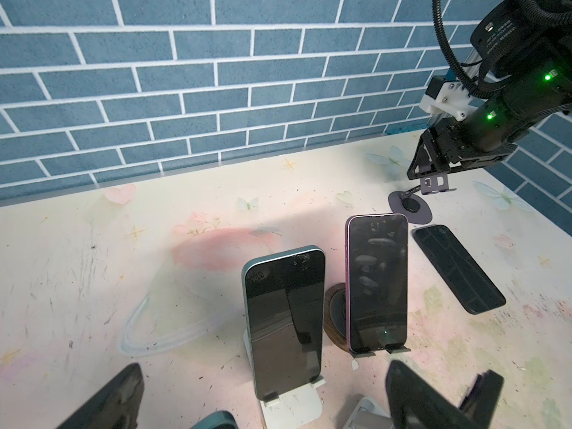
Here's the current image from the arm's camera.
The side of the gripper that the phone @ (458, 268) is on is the right.
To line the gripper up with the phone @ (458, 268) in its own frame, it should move 318 millimetres right and 150 millimetres down.
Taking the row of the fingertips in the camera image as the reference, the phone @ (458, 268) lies above it.
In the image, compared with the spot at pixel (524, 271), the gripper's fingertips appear lower.
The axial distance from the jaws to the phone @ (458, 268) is 265 millimetres.
